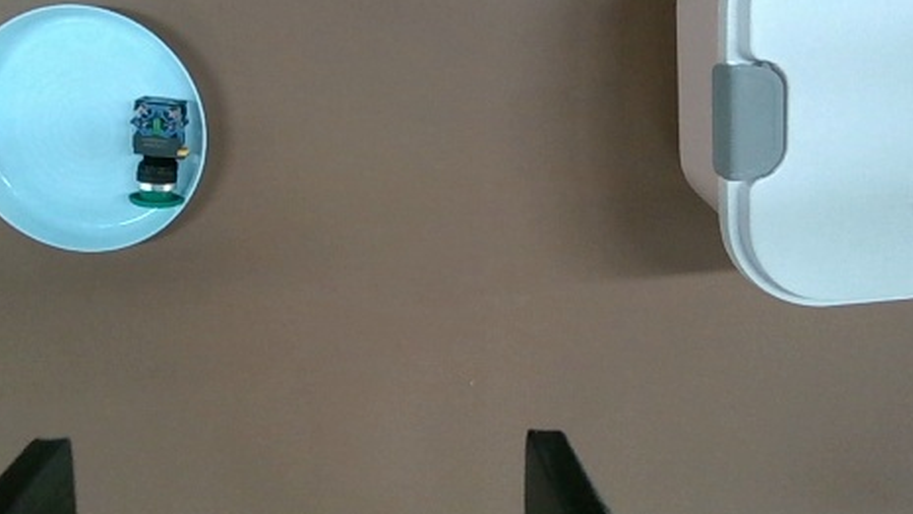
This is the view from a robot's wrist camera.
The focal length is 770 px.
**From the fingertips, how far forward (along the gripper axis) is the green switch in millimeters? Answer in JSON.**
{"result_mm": 386}

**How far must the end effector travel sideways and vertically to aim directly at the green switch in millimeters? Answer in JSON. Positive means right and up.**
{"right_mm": -125, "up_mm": 34}

